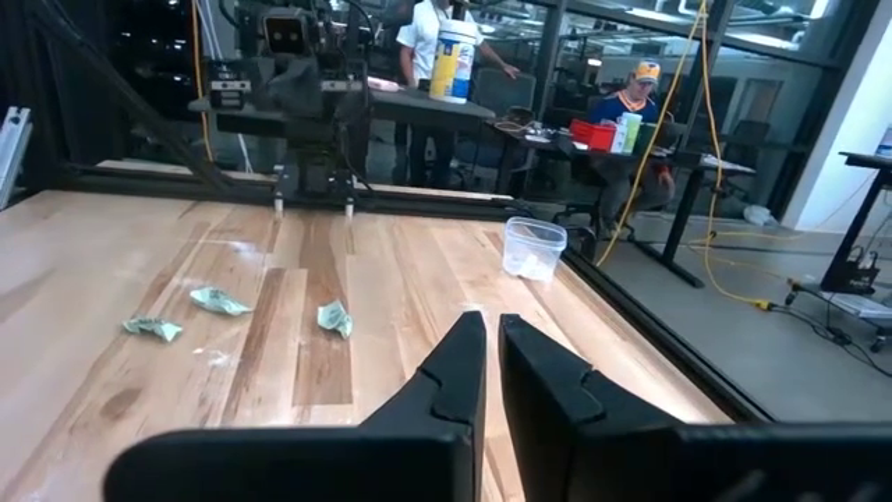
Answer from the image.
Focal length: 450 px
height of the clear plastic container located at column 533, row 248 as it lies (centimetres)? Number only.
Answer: 5.6
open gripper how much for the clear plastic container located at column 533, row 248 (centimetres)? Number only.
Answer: 7.5
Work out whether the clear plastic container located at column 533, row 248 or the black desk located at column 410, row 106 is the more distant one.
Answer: black desk
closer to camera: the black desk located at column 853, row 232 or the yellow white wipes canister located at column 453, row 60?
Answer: yellow white wipes canister
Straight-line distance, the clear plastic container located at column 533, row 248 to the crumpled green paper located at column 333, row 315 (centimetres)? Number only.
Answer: 28.4
